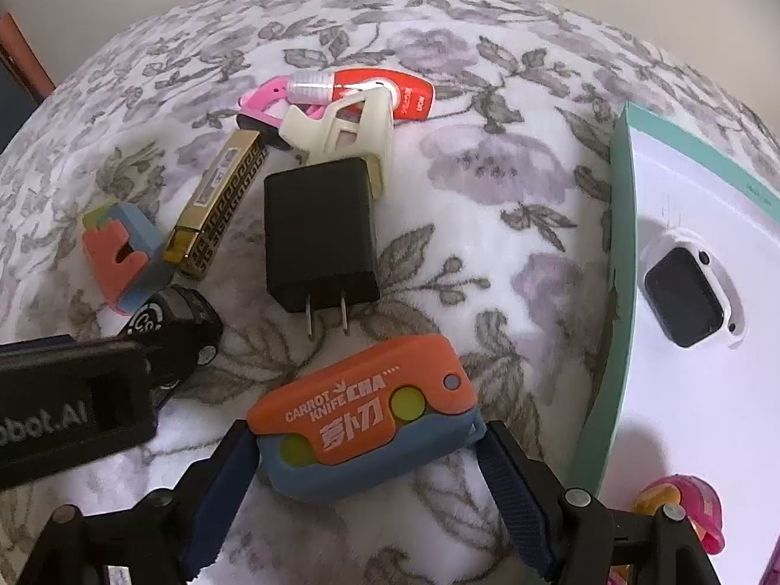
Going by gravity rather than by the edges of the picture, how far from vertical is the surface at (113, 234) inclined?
86 deg
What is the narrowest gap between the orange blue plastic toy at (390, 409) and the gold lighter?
73 millimeters
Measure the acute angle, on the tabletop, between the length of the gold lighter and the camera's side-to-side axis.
74 deg
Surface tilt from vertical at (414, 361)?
88 deg
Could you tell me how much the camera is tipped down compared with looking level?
65 deg
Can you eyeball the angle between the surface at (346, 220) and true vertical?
84 deg
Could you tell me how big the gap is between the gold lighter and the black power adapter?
30 millimeters
